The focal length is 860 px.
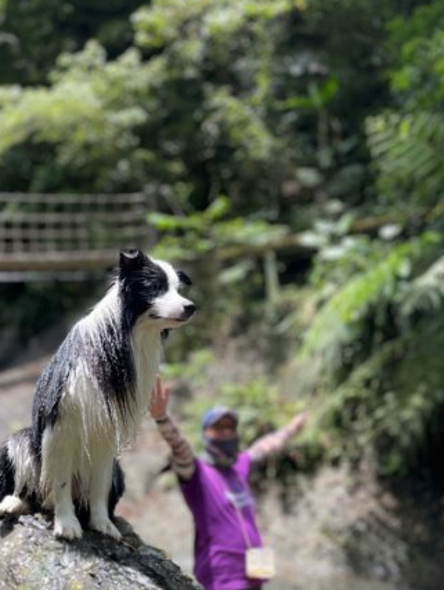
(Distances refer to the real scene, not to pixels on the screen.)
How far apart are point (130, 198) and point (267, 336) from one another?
2591mm

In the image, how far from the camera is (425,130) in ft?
21.7

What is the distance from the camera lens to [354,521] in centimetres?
711

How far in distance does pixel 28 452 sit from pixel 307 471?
5519mm

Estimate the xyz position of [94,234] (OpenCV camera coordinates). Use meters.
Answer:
(-1.62, -0.78, 10.99)

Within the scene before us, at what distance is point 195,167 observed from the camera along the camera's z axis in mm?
11884

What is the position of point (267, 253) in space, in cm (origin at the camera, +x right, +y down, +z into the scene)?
(50, -45, 947)

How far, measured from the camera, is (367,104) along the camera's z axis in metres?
11.5

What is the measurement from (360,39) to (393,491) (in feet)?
21.1

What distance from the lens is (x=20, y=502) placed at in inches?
98.9

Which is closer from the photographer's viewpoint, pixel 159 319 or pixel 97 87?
pixel 159 319

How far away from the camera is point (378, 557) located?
6.79 metres

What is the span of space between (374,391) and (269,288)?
253 cm

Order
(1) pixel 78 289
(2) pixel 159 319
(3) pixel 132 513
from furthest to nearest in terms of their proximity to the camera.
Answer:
(1) pixel 78 289 > (3) pixel 132 513 > (2) pixel 159 319

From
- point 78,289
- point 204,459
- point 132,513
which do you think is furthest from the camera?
point 78,289

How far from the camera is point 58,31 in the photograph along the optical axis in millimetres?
13430

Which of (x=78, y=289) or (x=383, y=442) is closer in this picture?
(x=383, y=442)

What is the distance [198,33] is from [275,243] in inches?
128

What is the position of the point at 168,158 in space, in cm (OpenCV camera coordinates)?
(-72, -182, 1155)

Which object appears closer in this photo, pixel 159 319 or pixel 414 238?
pixel 159 319

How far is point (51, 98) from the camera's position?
31.6ft

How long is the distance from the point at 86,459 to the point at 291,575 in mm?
4818

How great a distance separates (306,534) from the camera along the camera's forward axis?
726cm
